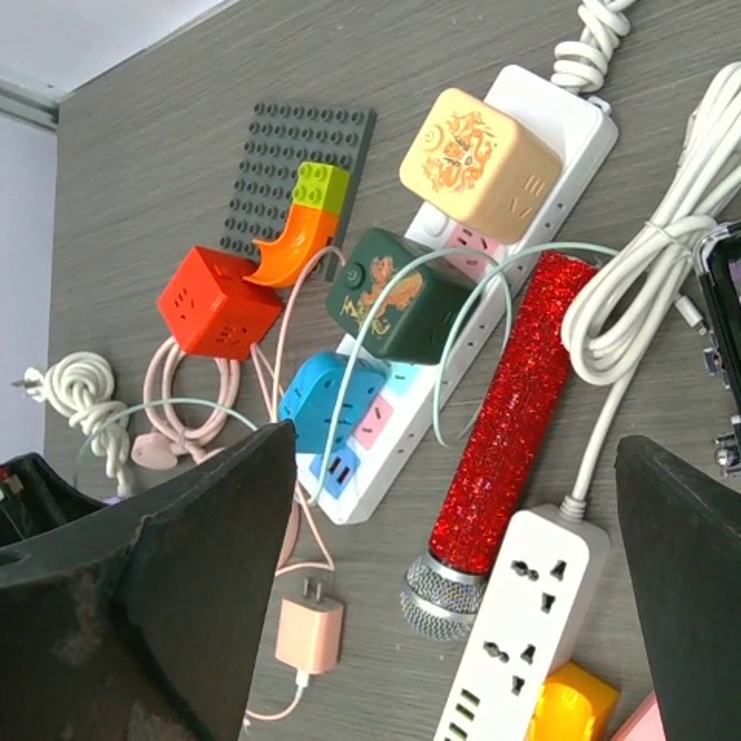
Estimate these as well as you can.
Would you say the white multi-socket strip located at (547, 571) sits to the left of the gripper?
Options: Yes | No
No
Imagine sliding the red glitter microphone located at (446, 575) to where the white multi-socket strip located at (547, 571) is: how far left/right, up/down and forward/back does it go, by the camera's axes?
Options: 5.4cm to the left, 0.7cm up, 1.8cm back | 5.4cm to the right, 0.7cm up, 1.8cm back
5.4cm to the right, 0.7cm up, 1.8cm back
